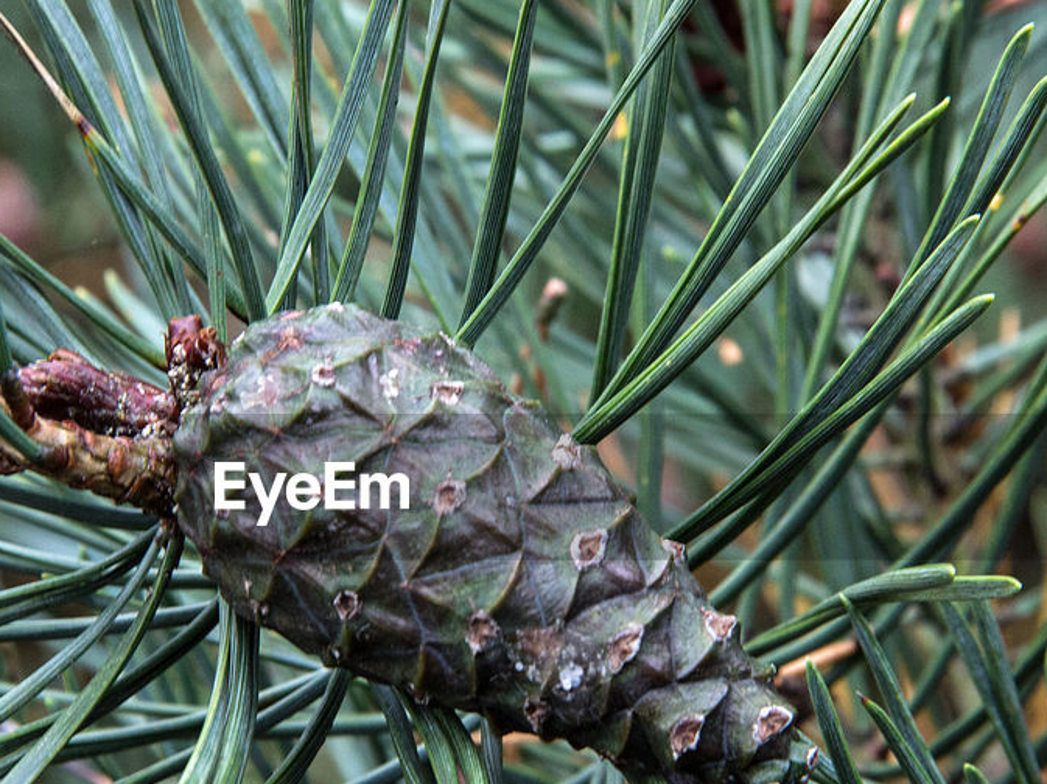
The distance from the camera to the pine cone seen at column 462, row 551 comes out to 146 mm.
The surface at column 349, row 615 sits 146 mm from the camera.
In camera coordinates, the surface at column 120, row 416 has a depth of 156 mm.
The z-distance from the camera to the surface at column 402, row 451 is 146 mm.
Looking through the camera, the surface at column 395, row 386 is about 147 mm away.
